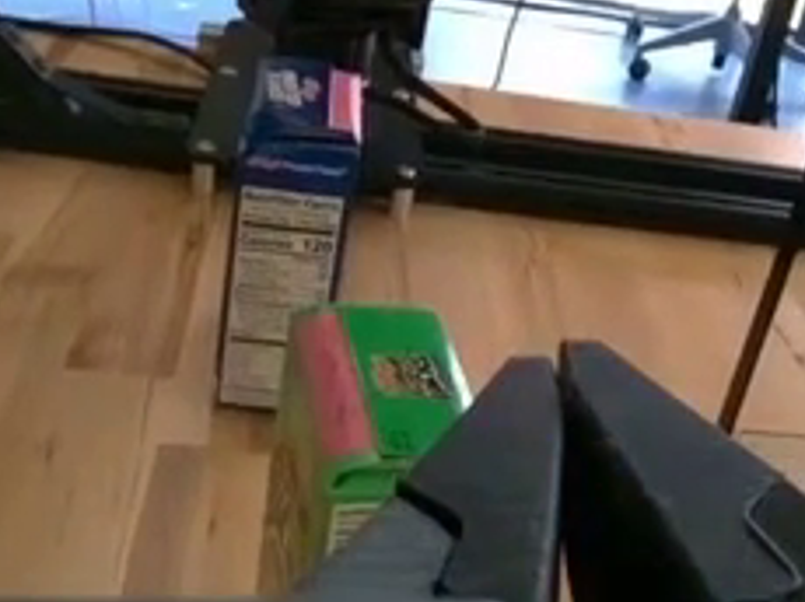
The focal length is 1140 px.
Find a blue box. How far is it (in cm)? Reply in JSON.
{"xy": [288, 183], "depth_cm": 40.1}
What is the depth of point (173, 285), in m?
0.519
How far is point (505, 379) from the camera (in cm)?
9.5
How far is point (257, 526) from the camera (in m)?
0.395
